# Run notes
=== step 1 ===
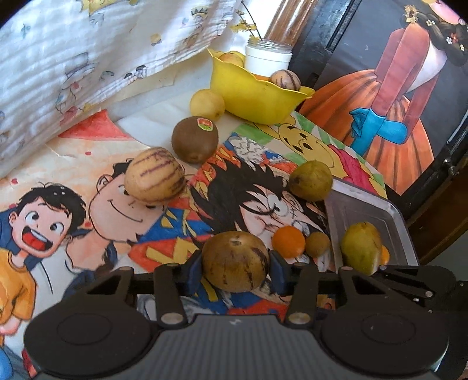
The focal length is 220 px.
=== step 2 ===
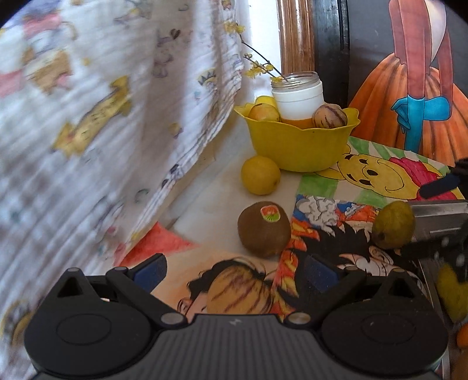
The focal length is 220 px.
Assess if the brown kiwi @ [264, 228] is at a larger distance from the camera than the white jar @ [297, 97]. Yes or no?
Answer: No
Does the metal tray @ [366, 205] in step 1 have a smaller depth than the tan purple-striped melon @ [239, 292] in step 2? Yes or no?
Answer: No
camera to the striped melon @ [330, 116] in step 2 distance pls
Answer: Approx. 0.258 metres
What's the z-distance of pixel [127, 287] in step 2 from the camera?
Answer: Approx. 0.076 metres
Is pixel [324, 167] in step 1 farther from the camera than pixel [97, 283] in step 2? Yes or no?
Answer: Yes
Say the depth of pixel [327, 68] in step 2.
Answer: Approx. 0.534 metres
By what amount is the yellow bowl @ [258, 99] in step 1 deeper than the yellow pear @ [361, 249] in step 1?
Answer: Approx. 0.123 metres
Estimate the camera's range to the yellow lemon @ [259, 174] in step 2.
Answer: Approx. 0.291 metres
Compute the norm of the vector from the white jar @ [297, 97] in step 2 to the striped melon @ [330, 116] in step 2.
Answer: Approx. 0.056 metres
